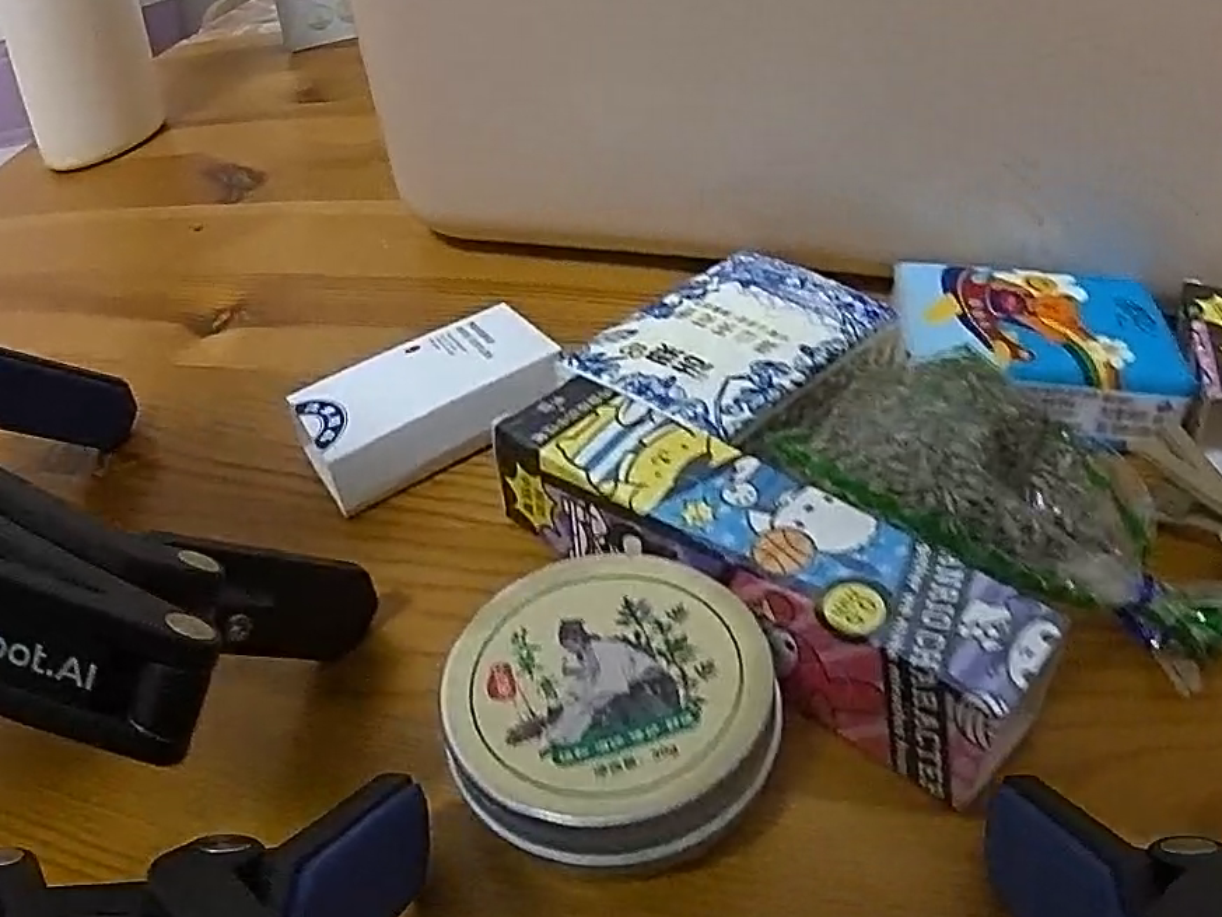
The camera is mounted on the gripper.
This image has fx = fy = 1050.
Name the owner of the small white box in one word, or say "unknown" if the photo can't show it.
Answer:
Unknown
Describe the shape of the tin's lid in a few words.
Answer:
Round and flat.
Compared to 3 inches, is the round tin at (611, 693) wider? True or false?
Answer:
false
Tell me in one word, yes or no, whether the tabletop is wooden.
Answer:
Yes
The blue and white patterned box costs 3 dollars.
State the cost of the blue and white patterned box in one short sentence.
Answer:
It costs 3 dollars.
